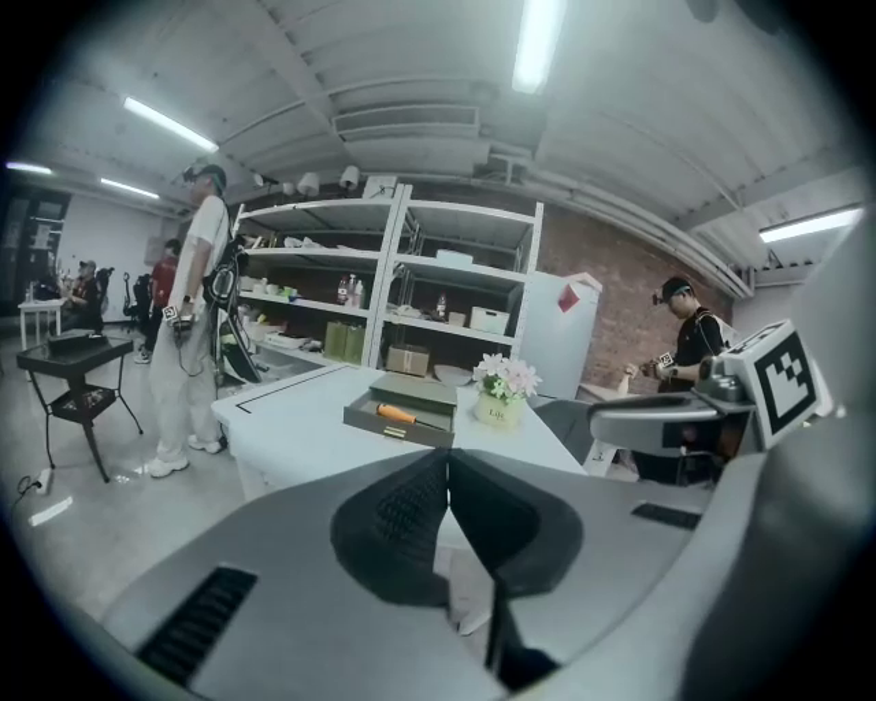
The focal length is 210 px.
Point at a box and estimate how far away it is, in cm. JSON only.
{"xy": [403, 359], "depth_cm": 141.3}
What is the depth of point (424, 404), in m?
0.538
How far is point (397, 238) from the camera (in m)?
1.344
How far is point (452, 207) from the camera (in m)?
1.267
